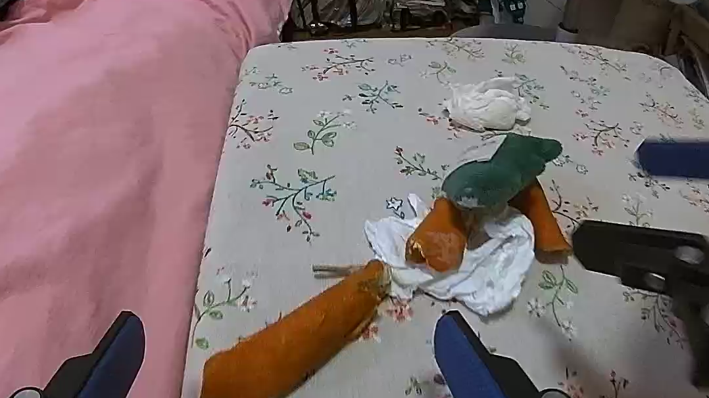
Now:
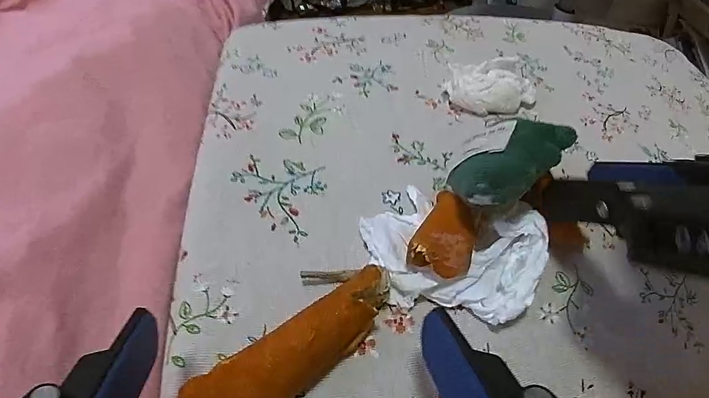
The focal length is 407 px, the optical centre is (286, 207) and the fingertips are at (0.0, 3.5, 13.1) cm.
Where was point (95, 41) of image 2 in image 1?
[121, 55]
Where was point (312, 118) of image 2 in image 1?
[323, 132]
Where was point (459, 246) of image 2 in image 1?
[451, 244]
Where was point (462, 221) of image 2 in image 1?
[454, 223]
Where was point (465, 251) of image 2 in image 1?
[457, 248]
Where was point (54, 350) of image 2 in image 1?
[89, 332]
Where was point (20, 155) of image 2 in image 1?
[56, 157]
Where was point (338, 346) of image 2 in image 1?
[344, 331]
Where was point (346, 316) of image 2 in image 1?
[351, 303]
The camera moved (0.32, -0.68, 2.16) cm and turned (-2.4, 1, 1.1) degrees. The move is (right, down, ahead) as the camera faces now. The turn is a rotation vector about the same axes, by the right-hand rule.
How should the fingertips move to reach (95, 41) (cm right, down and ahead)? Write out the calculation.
Same point in image 1: (121, 55)
Lens distortion: too large to triangulate
Depth ≈ 24.1 cm
Right of the camera ≈ -13.2 cm
Down from the camera ≈ -11.5 cm
From the fingertips = (right, down, depth) - fingertips = (-13.2, -11.5, 24.1) - (0.0, 3.5, 13.1) = (-13.2, -15.0, 11.0) cm
Between the fingers? no
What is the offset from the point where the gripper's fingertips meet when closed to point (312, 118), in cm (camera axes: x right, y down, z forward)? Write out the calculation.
Same point in image 1: (323, 132)
Lens distortion: small
Without the rotation = (323, 132) rotated by (2.4, -1, -1.1) degrees = (315, 114)
Disparity in y = 114 - 118 = -4 px, too small to triangulate
Depth ≈ 22.6 cm
Right of the camera ≈ 1.5 cm
Down from the camera ≈ -5.1 cm
From the fingertips = (right, down, depth) - fingertips = (1.5, -5.1, 22.6) - (0.0, 3.5, 13.1) = (1.5, -8.6, 9.5) cm
Between the fingers? no
